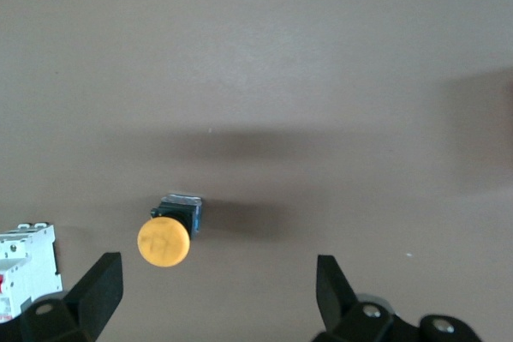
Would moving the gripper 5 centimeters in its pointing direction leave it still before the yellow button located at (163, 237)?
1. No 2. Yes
2
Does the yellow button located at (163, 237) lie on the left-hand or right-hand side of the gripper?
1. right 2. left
2
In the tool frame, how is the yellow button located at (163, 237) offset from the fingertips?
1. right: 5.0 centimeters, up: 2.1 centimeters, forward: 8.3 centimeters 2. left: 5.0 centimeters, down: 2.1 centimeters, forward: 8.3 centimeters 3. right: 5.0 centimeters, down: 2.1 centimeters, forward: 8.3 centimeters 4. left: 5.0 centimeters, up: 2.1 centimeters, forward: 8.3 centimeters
2
